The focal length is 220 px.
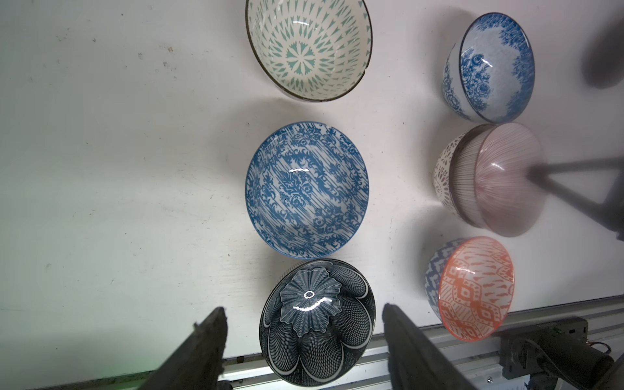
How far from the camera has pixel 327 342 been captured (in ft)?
0.78

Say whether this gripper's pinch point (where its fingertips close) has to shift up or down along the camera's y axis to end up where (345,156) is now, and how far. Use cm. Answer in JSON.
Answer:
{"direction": "up", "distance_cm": 8.4}

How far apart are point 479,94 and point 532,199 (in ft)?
0.48

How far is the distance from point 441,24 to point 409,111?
0.409 ft

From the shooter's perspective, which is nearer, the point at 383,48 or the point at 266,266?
the point at 266,266

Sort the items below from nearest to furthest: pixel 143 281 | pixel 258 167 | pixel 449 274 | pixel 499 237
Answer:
1. pixel 258 167
2. pixel 143 281
3. pixel 449 274
4. pixel 499 237

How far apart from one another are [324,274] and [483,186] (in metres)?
0.23

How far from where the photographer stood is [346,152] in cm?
21.7

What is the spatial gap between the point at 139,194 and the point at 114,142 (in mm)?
51

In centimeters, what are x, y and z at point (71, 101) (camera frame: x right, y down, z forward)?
(-21.5, -7.7, 19.8)

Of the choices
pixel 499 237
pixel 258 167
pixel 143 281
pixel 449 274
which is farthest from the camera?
pixel 499 237

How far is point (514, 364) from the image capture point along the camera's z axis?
34.5 centimetres

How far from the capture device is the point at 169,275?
224mm

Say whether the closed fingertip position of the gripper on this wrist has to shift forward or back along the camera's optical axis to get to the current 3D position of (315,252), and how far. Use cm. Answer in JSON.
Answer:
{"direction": "forward", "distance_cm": 11.2}

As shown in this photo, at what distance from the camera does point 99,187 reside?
20.6cm

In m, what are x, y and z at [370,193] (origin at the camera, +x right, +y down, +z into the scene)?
(0.080, 0.001, 0.280)

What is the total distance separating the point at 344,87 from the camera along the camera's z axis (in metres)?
0.21

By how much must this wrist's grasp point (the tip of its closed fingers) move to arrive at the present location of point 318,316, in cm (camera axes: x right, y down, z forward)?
(1.1, 8.3, 15.7)

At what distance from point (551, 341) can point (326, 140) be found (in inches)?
18.92

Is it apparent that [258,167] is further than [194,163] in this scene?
No

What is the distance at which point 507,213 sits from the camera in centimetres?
26.1

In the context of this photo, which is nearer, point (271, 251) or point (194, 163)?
point (194, 163)

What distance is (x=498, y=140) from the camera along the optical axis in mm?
249

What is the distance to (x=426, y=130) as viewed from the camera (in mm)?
297

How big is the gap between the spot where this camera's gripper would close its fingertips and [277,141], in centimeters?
14.5

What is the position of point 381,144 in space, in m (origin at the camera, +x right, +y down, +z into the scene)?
(0.093, -0.058, 0.280)

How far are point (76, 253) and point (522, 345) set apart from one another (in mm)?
600
